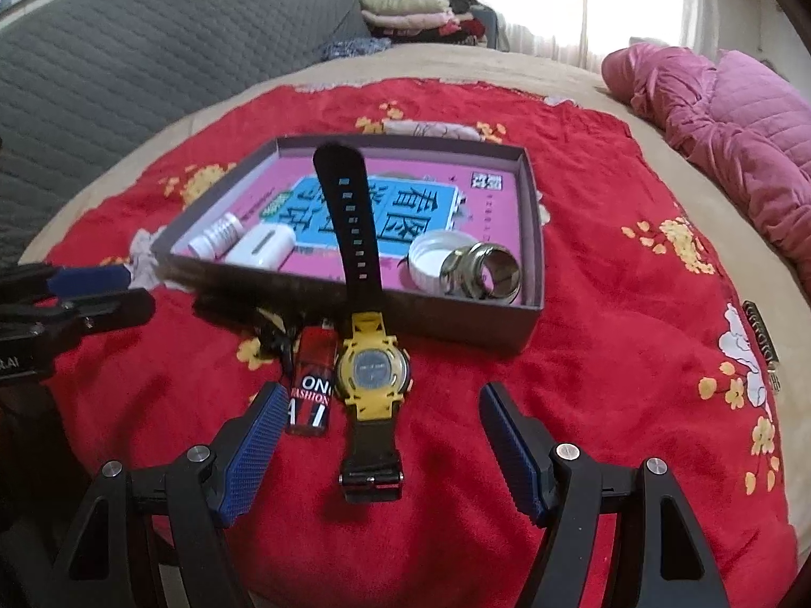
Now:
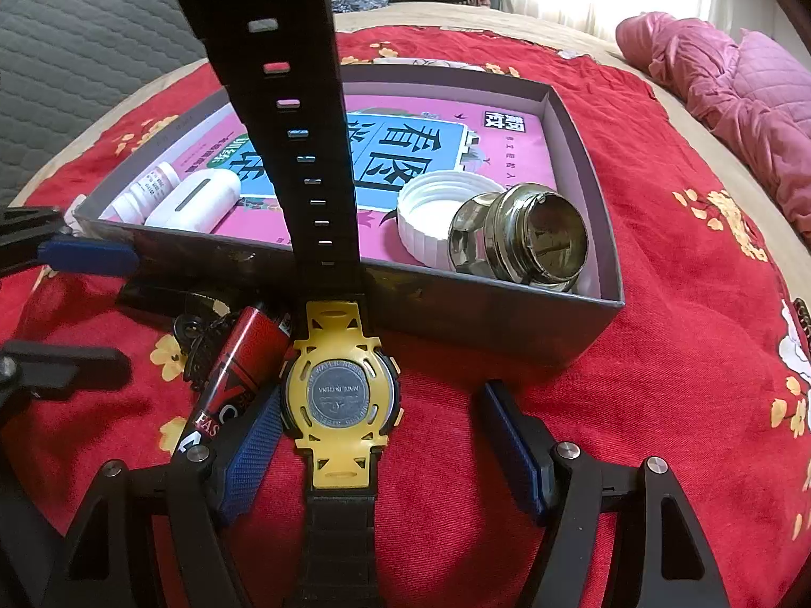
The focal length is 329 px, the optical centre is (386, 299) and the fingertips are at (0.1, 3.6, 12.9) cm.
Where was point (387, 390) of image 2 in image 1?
[402, 368]
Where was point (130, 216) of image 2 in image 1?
[206, 254]
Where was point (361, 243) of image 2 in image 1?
[383, 277]
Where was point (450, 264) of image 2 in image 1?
[440, 291]
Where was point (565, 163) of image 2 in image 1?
[526, 215]
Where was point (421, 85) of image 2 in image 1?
[423, 152]
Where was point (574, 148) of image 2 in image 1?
[533, 204]
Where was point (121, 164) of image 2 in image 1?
[183, 209]
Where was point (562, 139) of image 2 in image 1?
[527, 196]
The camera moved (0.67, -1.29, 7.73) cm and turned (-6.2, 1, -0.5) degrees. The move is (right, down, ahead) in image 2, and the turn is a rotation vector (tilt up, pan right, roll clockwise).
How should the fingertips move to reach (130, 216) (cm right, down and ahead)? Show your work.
Match in image 1: (206, 254)
Lens distortion: too large to triangulate
Depth: about 15.1 cm
Right of the camera: about -15.6 cm
Down from the camera: about -5.1 cm
Offset = (right, down, depth) - fingertips = (-15.6, -5.1, 15.1) - (0.1, 3.6, 12.9) = (-15.7, -8.7, 2.2) cm
Between the fingers? no
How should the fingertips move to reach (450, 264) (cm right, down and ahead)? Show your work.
Match in image 1: (440, 291)
Lens distortion: small
Without the rotation = (440, 291) rotated by (6.2, -1, 0.5) degrees = (435, 256)
Parallax in x = 435 - 450 = -15 px
Pixels from centre = 435 - 386 = 49 px
Depth = (focal length * move right - pixels from centre * move ahead) / parallax = (329 * 0.67 - 49 * 7.73) / (-15) = (220.43 - 378.77) / (-15) = -158.34 / (-15) = 10.6 cm
Right of the camera = (x - centre x) * depth / focal length = (450 - 386) * 10.6 / 329 = 2.1 cm
Down from the camera = (y - centre y) * depth / focal length = (264 - 299) * 10.6 / 329 = -1.1 cm
Offset = (right, down, depth) - fingertips = (2.1, -1.1, 10.6) - (0.1, 3.6, 12.9) = (2.0, -4.7, -2.3) cm
Between the fingers? no
